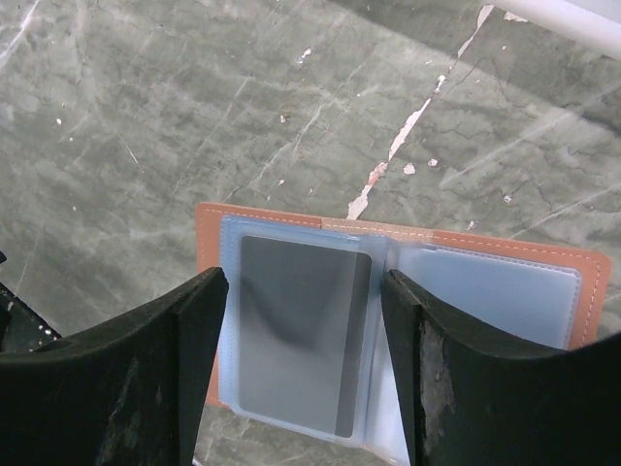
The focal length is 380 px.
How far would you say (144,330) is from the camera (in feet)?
0.291

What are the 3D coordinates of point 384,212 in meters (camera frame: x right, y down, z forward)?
(0.026, -0.007, 0.149)

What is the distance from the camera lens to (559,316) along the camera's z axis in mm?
135

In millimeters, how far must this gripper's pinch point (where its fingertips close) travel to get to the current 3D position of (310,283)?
8

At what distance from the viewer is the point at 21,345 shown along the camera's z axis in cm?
23.9

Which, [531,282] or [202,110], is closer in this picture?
[531,282]

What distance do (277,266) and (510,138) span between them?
0.327 feet

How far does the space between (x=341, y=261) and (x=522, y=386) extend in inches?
4.08

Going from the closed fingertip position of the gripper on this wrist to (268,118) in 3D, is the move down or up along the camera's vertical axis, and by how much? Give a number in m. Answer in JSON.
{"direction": "up", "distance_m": 0.062}

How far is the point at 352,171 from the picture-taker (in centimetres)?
15.0

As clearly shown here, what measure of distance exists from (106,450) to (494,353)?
7.1 centimetres

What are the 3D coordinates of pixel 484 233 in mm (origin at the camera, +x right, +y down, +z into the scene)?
(61, 1, 139)

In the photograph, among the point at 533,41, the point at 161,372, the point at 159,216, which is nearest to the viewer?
the point at 161,372

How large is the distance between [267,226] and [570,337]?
12.2cm

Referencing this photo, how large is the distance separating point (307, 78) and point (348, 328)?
10.0cm

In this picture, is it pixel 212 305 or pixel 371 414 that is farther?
pixel 371 414

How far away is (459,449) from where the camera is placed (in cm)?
7.4

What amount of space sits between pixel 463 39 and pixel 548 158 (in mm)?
50

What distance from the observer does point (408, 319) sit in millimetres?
105

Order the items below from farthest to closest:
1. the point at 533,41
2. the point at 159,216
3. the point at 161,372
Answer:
the point at 159,216
the point at 533,41
the point at 161,372

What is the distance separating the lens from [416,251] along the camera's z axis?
14.6 cm

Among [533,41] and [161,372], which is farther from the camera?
[533,41]

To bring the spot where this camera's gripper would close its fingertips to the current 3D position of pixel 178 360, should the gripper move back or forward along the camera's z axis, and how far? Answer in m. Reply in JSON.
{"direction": "back", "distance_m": 0.050}

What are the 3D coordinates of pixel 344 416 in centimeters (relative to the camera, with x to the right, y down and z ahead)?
(1.2, 8.0, 16.4)

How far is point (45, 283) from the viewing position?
0.729 feet

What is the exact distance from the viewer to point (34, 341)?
23.5 cm

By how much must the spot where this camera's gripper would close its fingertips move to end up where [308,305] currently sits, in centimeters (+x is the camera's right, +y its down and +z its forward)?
(-0.1, 1.4, 0.8)
